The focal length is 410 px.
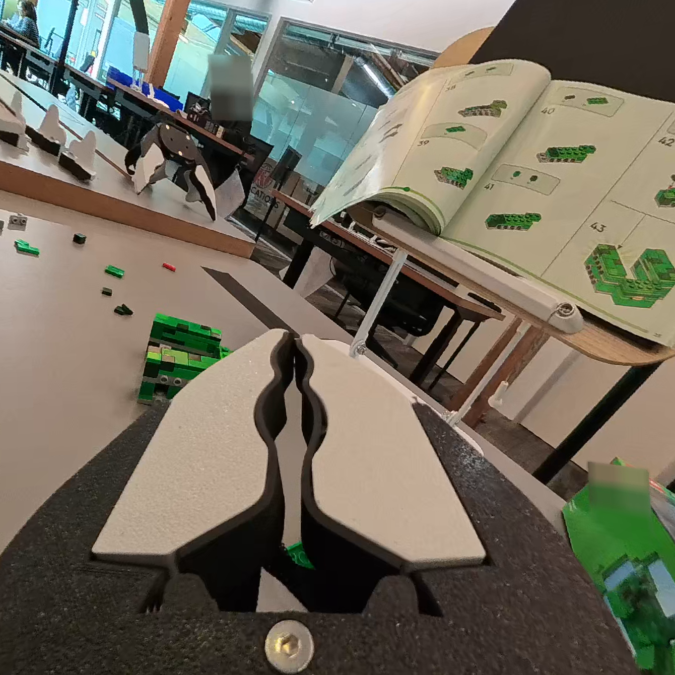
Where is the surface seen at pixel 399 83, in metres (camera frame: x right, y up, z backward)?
(0.583, 2.574, -4.494)

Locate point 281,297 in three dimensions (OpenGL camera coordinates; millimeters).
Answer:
(-91, 55, -613)

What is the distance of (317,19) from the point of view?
16.461 feet

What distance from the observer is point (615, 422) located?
330.6 cm

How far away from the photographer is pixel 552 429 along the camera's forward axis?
351.0 cm

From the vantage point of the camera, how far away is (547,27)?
1.413 ft

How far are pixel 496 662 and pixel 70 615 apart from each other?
55 mm

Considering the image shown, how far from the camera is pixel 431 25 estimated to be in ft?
13.89

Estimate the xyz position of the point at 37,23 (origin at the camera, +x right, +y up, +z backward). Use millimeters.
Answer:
(-3475, 3561, -4568)

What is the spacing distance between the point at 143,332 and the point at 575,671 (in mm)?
322

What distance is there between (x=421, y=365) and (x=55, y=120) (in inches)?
70.10

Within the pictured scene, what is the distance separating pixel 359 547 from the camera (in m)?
0.06

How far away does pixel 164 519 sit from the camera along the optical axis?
6.3 centimetres

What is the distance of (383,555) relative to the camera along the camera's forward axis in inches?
2.46

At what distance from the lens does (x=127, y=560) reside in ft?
0.19

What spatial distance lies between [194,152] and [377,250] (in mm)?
1193
